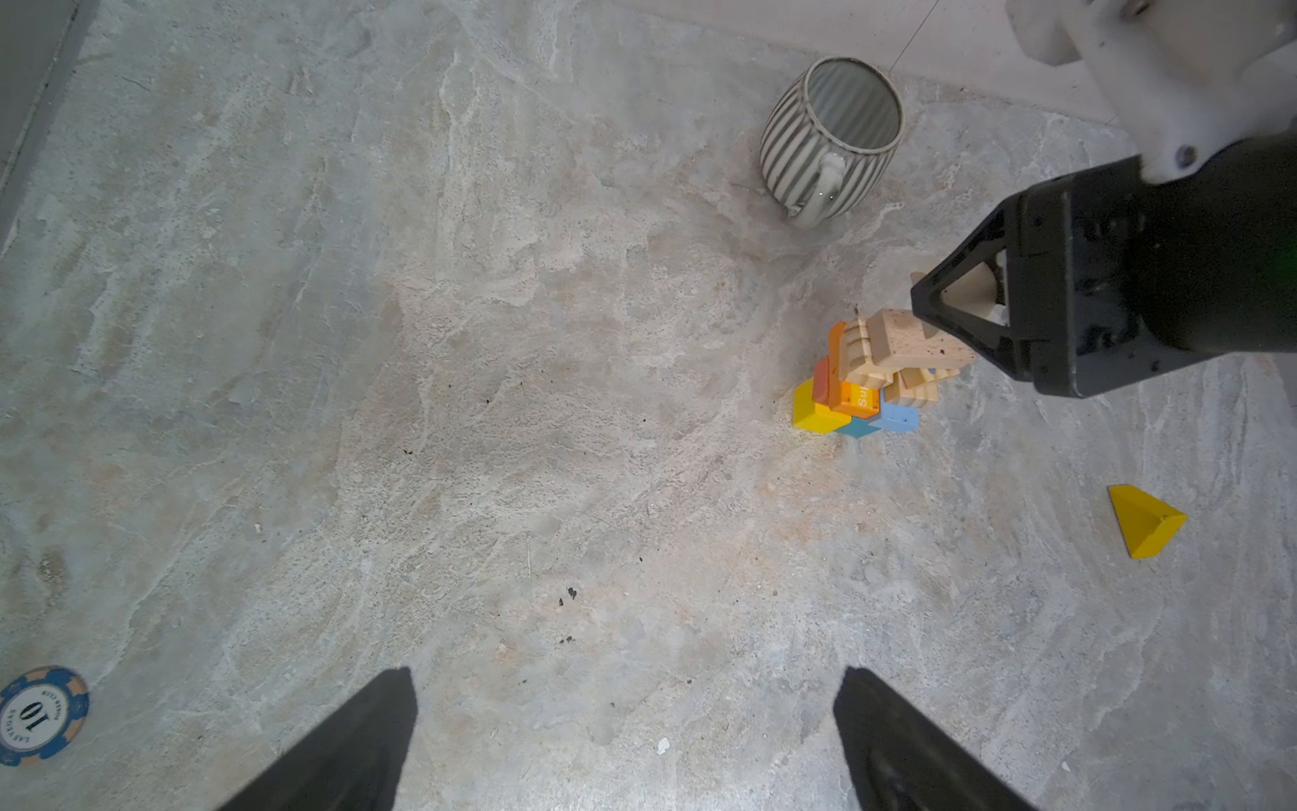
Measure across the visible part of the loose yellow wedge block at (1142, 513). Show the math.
True size: about 4.2 cm
Endpoints: (1126, 542), (1152, 496)
Size in the image = sqrt((1152 - 1126)^2 + (542 - 496)^2) = 53 px
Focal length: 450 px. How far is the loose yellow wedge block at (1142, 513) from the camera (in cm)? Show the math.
Depth = focal length * true size / size in the image = 450 * 4.2 / 53 = 35.7 cm
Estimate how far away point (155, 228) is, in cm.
29.7
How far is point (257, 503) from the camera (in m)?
0.270
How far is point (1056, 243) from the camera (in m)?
0.145
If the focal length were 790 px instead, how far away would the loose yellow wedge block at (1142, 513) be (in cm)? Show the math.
Depth = focal length * true size / size in the image = 790 * 4.2 / 53 = 62.6 cm
